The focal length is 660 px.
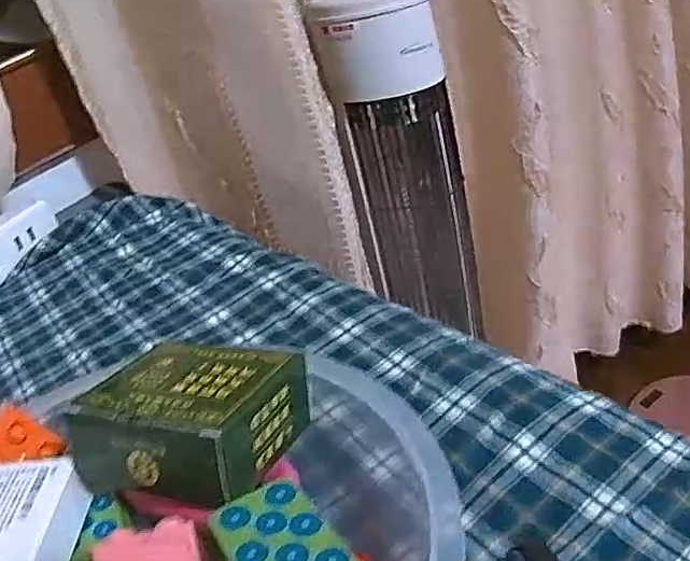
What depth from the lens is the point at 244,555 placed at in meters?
0.17

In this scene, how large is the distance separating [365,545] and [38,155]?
0.53 metres

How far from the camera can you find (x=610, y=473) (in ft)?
0.69

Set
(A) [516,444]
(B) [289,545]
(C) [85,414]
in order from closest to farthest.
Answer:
(B) [289,545], (C) [85,414], (A) [516,444]

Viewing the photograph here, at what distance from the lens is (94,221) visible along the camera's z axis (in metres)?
0.53

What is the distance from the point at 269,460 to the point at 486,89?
0.70 m

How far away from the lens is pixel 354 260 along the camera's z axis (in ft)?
2.11

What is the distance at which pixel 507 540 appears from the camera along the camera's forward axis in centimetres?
19.9

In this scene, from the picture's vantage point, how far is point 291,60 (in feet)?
1.76

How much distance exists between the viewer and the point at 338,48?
577 mm

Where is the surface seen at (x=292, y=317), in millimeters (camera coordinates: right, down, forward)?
(-27, 19, 343)

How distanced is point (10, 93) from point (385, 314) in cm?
45.4

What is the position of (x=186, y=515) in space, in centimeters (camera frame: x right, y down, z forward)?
(-5.3, 8.0, 21.1)

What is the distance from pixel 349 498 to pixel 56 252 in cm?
39.5

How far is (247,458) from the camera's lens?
0.21 metres

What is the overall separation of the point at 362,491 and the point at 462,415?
1.97 inches

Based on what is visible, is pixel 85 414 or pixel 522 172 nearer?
pixel 85 414

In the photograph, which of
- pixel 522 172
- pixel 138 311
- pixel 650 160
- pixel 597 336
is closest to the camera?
pixel 138 311

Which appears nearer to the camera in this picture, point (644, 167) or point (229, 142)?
point (229, 142)

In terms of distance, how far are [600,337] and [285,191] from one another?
865 mm

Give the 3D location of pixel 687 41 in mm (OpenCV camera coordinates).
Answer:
(640, -453, 1057)

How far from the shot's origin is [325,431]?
0.858 ft

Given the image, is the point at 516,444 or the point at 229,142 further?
the point at 229,142
